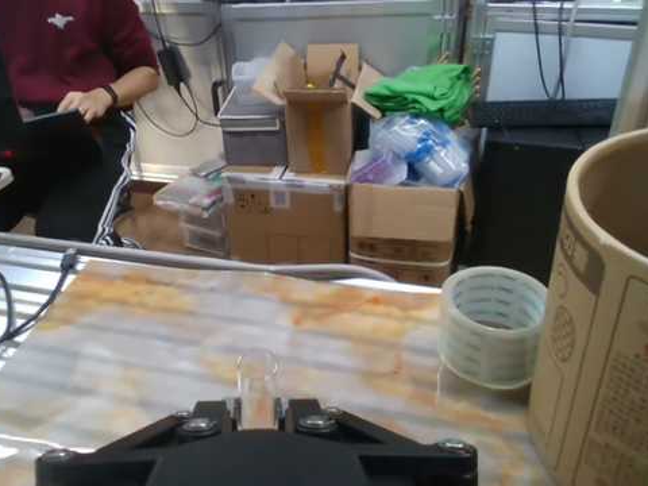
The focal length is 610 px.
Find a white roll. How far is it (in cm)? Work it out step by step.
Position in the image: (494, 297)
Edge pixels: (478, 384), (498, 267)
Apparent span = sqrt((498 - 478)^2 + (384 - 267)^2) = 119 px
Real span: about 10.9 cm
Distance from the camera = focal length * real span / apparent span = 610 * 10.9 / 119 = 55.9 cm
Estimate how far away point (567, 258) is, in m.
0.381
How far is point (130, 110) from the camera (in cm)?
176.7
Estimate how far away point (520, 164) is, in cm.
163.7
